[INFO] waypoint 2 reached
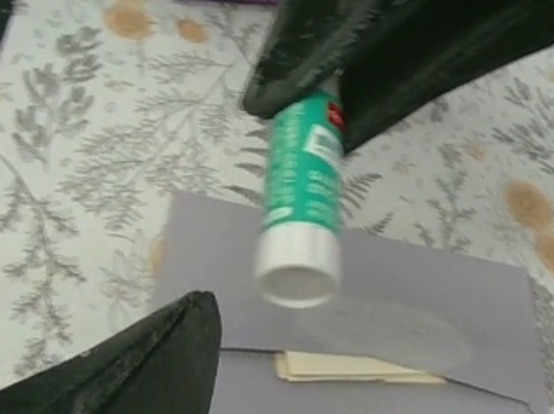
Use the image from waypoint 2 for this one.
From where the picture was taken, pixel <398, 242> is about 44 cm away.
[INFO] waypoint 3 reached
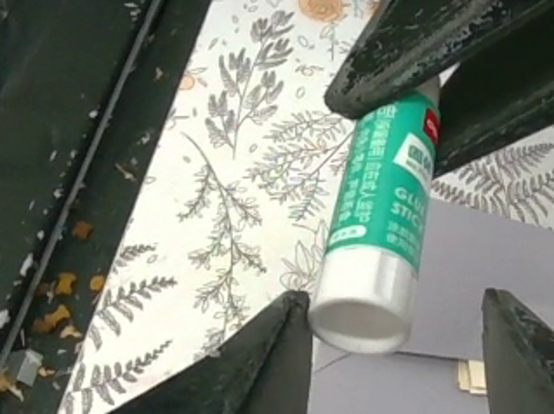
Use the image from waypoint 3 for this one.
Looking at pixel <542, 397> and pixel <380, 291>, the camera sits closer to pixel <542, 397>.
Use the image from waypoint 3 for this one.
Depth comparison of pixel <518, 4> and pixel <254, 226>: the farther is pixel <254, 226>.
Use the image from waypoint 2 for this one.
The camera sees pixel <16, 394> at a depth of 10 cm.
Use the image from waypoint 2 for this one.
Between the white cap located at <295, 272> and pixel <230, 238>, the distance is 24 cm.
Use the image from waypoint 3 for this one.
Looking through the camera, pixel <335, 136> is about 40 cm away.
